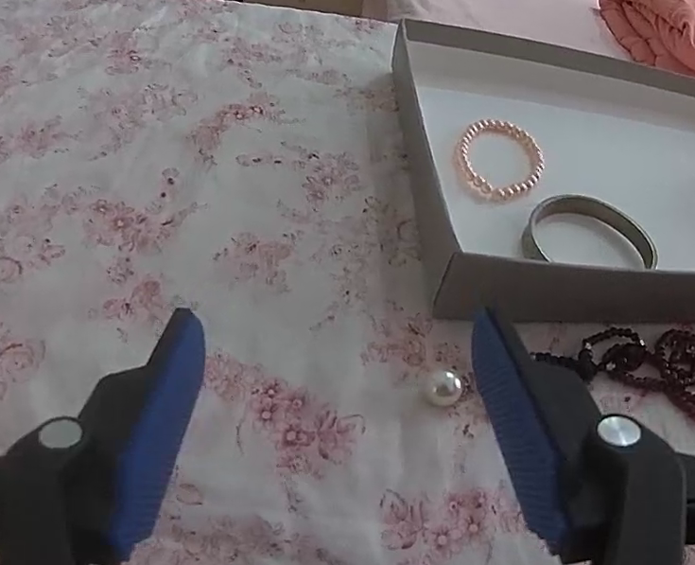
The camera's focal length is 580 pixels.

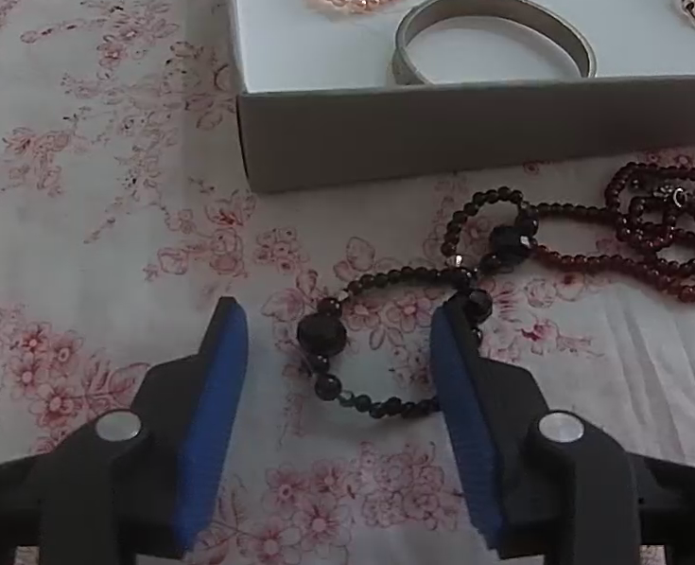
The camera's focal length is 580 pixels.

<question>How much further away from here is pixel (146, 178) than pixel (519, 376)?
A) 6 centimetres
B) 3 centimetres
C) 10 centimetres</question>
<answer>A)</answer>
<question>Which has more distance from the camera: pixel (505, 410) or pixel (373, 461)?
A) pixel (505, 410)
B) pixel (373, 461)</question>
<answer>B)</answer>
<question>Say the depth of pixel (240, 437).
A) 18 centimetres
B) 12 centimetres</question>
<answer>B)</answer>
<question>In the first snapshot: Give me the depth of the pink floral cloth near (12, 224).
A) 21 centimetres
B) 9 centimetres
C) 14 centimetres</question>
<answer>A)</answer>
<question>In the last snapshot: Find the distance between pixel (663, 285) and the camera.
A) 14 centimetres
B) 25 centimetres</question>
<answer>A)</answer>
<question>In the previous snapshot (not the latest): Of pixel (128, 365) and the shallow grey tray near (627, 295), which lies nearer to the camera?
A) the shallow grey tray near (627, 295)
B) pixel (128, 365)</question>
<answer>B)</answer>
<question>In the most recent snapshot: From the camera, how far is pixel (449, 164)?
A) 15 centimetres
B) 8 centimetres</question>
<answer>A)</answer>
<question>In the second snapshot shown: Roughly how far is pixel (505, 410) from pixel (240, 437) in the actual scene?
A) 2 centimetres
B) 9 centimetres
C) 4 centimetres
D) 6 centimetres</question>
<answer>D)</answer>
